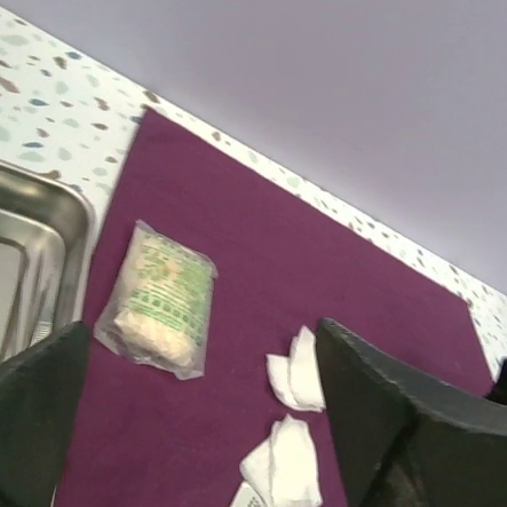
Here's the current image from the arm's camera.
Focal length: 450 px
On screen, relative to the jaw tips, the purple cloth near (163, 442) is lower.
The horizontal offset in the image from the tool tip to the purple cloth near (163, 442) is 3.7 cm left.
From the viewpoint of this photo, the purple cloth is 31.3 cm away.
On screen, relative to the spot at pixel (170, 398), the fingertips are higher.
